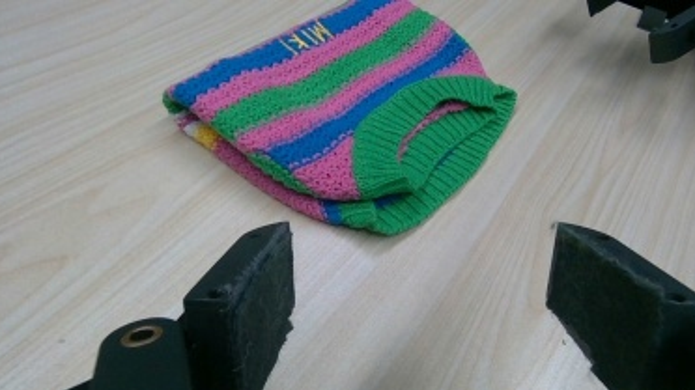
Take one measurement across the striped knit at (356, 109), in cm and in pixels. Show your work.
Physical size ≈ 12.8 cm
Opposite edges: (268, 41), (457, 187)
Size in the image = sqrt((457 - 268)^2 + (187 - 41)^2) = 239 px
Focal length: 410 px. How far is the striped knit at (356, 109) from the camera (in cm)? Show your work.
Distance = focal length * physical size / size in the image = 410 * 12.8 / 239 = 22.0 cm
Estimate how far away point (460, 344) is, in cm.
16.0
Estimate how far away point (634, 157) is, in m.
0.243
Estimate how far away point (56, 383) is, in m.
0.135
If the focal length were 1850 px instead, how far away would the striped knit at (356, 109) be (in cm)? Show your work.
Distance = focal length * physical size / size in the image = 1850 * 12.8 / 239 = 99.1 cm
